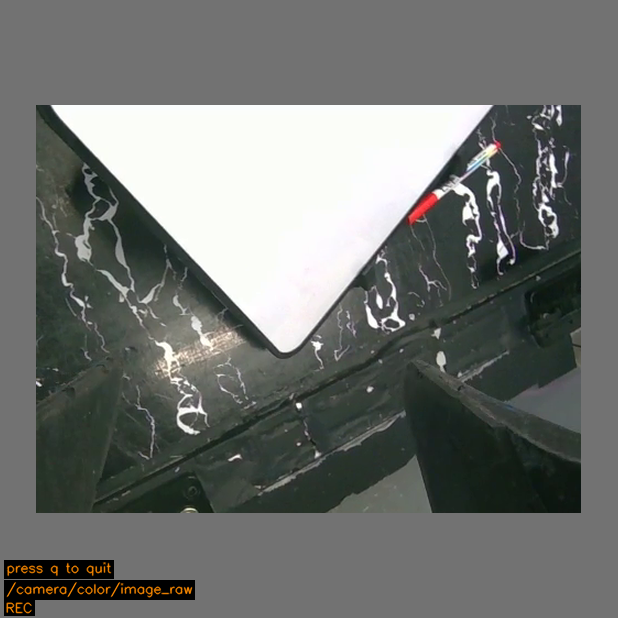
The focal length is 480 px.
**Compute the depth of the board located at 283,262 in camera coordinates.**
353 mm.

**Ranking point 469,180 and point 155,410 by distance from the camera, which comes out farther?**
Point 469,180.

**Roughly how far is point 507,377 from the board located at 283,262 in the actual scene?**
336 mm.

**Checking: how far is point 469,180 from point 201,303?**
310 mm.

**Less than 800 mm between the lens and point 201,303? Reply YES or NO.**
YES.

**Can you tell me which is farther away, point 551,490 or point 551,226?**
Point 551,226.

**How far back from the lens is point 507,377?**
557 mm.

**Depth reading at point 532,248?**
559 mm.

